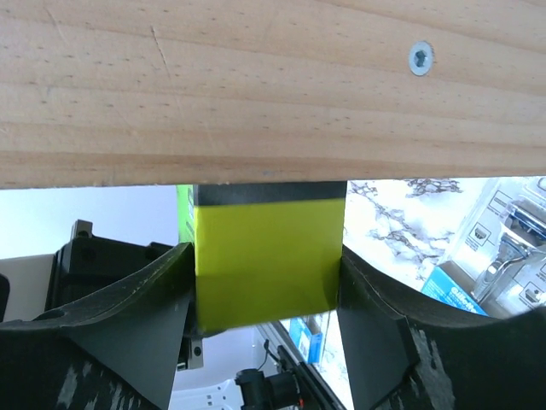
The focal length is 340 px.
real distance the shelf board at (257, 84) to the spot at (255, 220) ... 4.6 cm
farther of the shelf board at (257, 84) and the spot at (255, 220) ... the spot at (255, 220)
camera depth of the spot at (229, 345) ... 94.3 cm
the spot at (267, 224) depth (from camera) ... 11.5 cm
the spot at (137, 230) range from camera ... 77.6 cm
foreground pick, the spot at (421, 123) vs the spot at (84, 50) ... the spot at (84, 50)
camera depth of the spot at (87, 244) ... 17.8 cm
